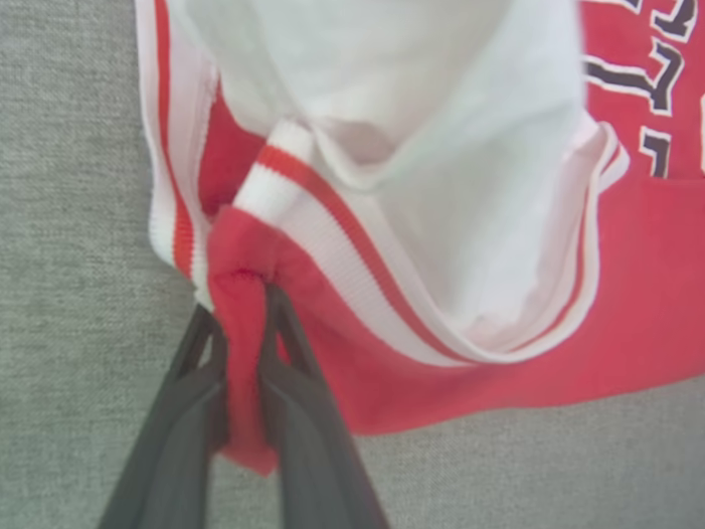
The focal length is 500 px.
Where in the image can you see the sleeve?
[386,101]

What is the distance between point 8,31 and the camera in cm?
10.2

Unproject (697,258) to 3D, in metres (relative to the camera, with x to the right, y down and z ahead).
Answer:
(0.125, -0.002, 0.201)

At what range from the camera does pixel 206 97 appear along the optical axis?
0.111m

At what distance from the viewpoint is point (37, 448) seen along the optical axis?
0.348 feet

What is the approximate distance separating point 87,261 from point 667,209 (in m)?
0.194

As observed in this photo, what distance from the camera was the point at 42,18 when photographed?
10.6 centimetres

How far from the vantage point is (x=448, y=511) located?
6.58 inches

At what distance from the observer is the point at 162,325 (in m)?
0.118

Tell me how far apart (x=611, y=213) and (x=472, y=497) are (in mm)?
106

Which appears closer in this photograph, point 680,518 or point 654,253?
point 654,253

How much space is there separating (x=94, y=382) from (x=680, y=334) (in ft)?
0.666

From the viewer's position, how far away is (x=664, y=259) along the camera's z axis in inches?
7.62

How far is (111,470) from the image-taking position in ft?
0.376

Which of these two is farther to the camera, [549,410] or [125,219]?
[549,410]

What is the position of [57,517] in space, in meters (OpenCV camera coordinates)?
(-0.072, 0.063, 0.109)

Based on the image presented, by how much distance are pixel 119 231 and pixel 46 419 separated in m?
0.049
